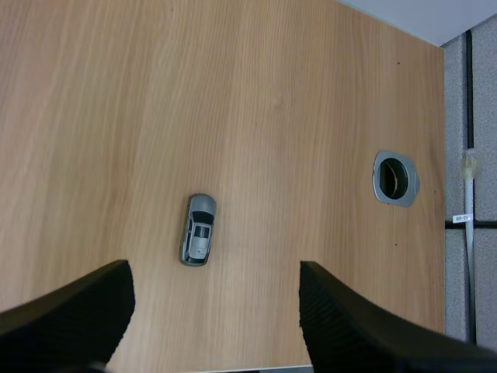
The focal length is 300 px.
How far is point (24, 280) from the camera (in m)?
0.241
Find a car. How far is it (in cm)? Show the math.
Location: (196, 245)
Edge pixels: (192, 266), (204, 194)
Span in pixels = sqrt((204 - 192)^2 + (266 - 194)^2) = 73 px
Real span ≈ 6.7 cm
Distance = focal length * real span / span in pixels = 300 * 6.7 / 73 = 27.5 cm
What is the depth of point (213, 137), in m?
0.314
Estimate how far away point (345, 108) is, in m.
0.384
